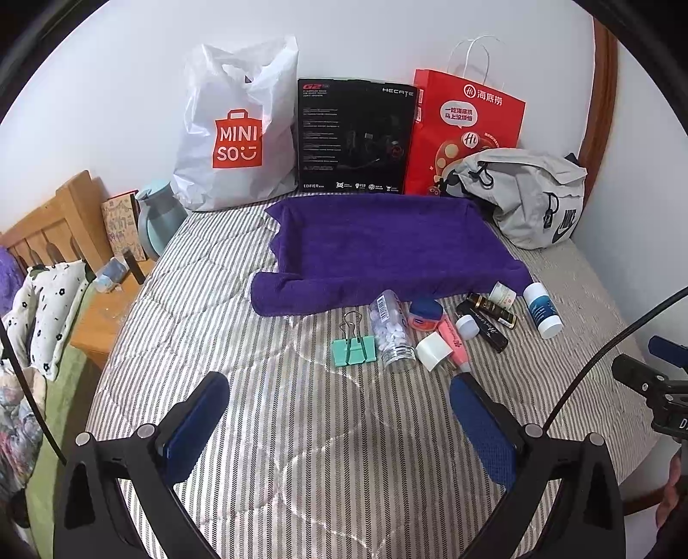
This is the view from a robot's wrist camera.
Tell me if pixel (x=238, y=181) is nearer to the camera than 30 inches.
Yep.
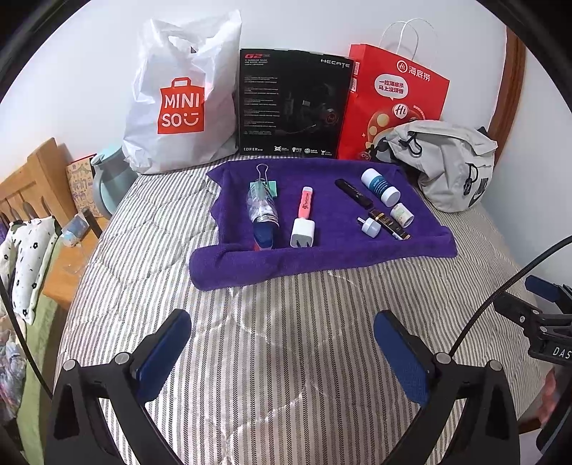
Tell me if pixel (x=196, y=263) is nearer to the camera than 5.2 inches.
Nope.
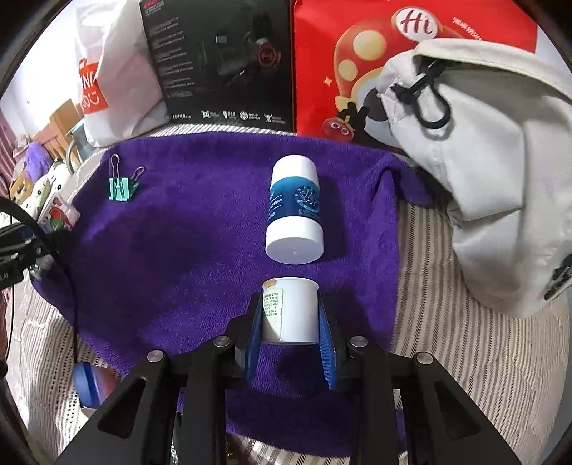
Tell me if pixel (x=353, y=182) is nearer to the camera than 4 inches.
Nope.
